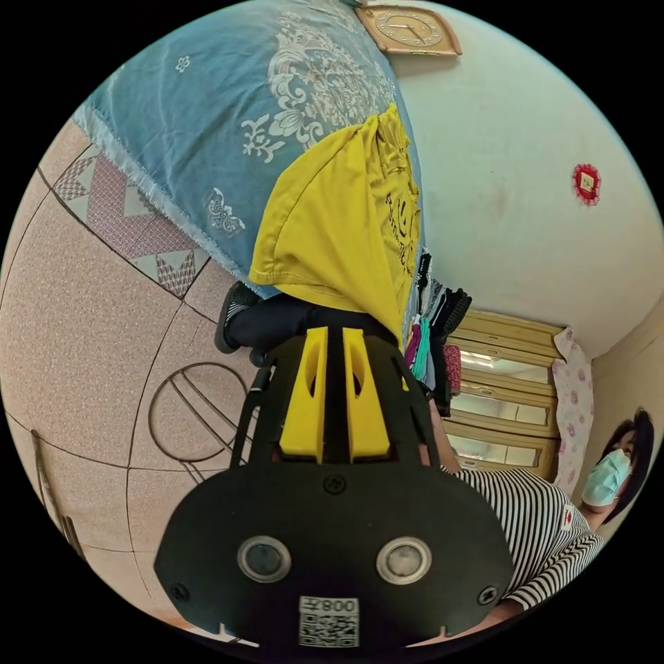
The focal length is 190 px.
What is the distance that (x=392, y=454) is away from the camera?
0.061 meters

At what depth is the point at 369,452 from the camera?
61mm

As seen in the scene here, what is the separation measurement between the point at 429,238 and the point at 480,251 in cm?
44.4

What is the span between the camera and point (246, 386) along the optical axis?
0.871m

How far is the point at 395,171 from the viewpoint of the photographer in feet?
1.495

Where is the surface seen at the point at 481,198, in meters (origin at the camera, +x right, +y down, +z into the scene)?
(0.952, -0.909, 0.843)

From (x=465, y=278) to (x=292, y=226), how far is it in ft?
6.220

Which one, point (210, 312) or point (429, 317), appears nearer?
point (210, 312)

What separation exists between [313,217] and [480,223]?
150.3cm

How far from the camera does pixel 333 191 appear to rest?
7.37 inches

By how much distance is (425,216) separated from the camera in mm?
1164

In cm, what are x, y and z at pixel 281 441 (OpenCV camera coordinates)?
(-2.0, 3.7, 6.3)

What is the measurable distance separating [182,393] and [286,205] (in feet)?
2.471

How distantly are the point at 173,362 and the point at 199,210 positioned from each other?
0.539 meters

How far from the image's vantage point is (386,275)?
254 mm

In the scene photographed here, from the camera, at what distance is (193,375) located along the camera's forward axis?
0.629 m

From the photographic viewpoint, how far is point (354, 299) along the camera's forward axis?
0.243 meters

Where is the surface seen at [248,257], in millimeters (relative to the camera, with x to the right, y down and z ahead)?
(-195, -183, 391)

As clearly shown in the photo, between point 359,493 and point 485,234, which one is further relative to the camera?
point 485,234

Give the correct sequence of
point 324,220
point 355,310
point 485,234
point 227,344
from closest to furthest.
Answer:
point 324,220 < point 355,310 < point 227,344 < point 485,234

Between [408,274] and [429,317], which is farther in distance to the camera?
[429,317]

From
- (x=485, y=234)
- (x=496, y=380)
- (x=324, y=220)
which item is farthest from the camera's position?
(x=496, y=380)

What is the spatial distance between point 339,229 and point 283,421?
0.210 m
